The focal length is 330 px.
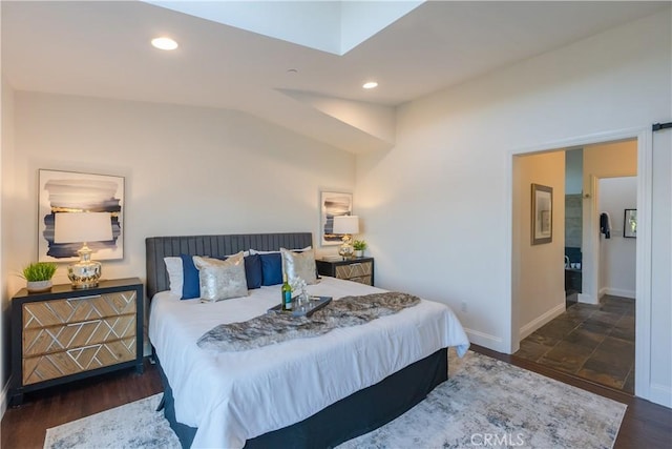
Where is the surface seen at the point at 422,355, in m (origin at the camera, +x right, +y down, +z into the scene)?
(0.67, 1.02, 2.54)

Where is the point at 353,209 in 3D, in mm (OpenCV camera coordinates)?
(287, -243, 5402)

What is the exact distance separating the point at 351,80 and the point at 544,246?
11.4 feet

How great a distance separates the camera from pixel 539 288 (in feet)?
14.5

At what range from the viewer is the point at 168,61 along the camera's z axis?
105 inches

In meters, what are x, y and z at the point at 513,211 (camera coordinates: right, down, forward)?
(1.91, -0.14, 3.50)

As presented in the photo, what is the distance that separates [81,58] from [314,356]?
2804mm

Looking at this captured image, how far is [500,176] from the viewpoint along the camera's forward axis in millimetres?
3578

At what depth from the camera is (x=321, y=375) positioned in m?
1.94

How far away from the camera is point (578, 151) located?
601 centimetres

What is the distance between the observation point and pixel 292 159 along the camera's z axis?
4668 millimetres

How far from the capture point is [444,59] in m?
3.14

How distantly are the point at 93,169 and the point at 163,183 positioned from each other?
0.62m

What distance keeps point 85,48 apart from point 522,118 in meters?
3.91

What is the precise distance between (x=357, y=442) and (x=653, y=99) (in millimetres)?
3455

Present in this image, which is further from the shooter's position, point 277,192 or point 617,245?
point 617,245

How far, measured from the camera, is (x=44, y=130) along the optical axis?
2.99 metres

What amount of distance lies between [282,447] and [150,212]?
2.77 metres

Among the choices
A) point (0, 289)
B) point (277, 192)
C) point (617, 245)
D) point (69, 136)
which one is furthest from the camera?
point (617, 245)

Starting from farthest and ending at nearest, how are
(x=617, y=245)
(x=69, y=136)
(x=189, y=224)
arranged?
(x=617, y=245) > (x=189, y=224) > (x=69, y=136)

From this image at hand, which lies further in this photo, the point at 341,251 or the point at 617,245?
the point at 617,245

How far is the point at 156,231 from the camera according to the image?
3.56 meters
